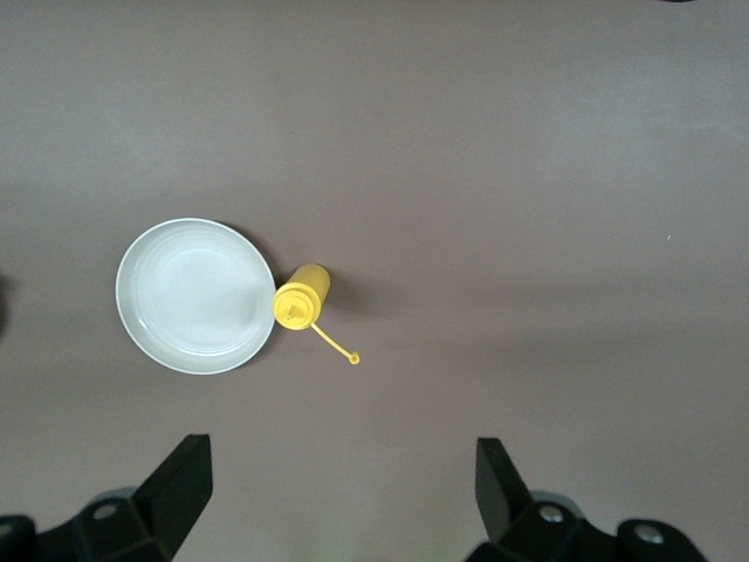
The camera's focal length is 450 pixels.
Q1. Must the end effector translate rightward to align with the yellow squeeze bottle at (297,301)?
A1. no

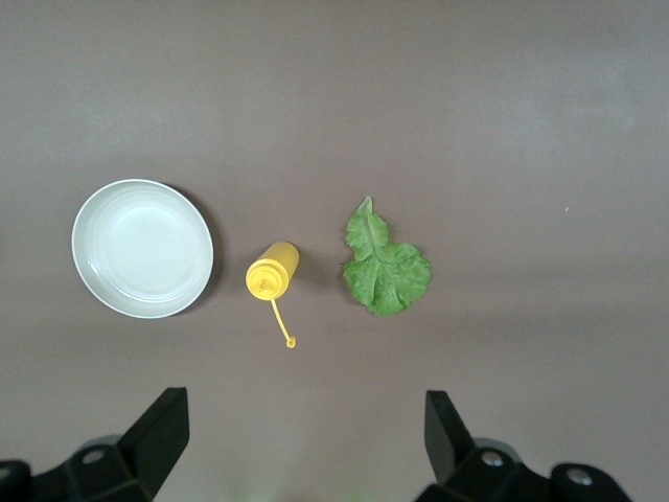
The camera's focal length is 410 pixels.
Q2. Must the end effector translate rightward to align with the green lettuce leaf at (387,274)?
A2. yes

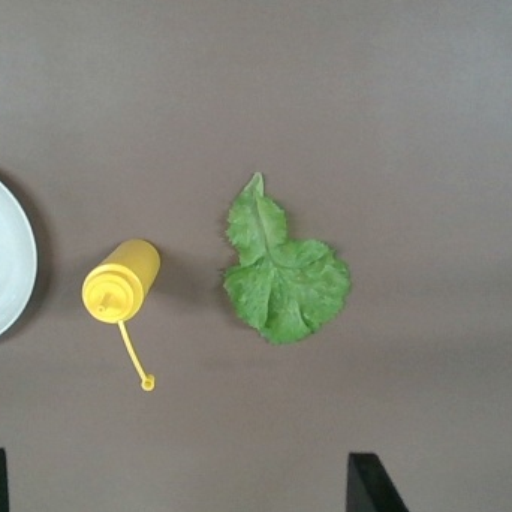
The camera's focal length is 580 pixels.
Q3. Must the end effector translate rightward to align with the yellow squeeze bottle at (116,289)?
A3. no

